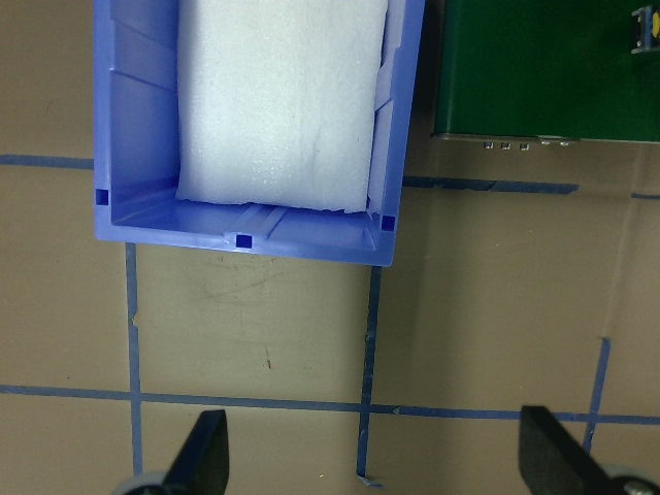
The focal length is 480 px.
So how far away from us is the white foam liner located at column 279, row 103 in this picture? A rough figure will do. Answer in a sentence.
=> The estimated depth of the white foam liner located at column 279, row 103 from the camera is 40 centimeters.
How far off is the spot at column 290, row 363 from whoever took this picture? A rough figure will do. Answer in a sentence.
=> In camera coordinates, the spot at column 290, row 363 has a depth of 49 centimeters.
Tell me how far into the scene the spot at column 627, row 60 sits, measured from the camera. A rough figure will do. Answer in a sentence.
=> The spot at column 627, row 60 lies at roughly 36 centimeters from the camera.
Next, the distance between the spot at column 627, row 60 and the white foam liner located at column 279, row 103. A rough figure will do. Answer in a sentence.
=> The distance from the spot at column 627, row 60 to the white foam liner located at column 279, row 103 is 27 centimeters.
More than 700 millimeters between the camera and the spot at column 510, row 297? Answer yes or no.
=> no
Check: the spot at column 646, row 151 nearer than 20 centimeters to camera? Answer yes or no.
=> no
